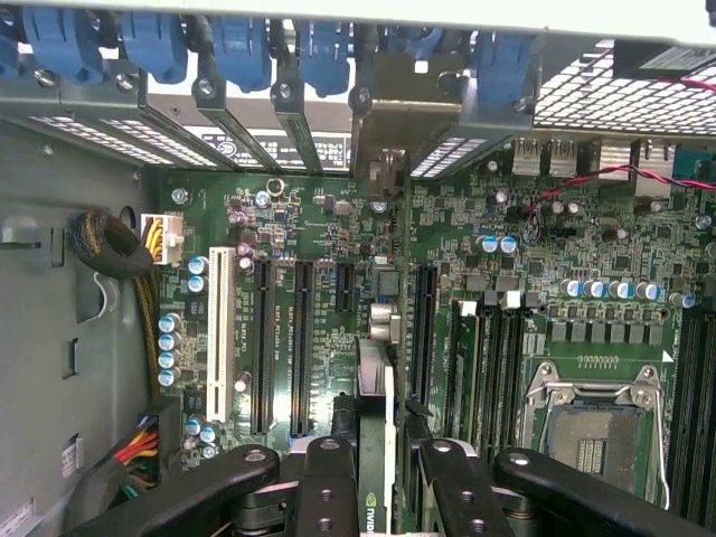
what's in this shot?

A black robotic gripper is holding an nvidia-branded card inside an open computer case, above a green motherboard with slots, capacitors and a processor socket.

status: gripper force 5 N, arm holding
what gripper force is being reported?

The reported gripper force is 5 N.

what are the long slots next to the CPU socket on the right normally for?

They're normally used for plugging in memory modules.

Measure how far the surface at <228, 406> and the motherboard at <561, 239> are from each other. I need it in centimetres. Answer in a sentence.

The actual distance between the surface at <228, 406> and the motherboard at <561, 239> is close to 19 centimeters.

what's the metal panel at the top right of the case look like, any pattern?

It's perforated with a grid of small holes that let light through.

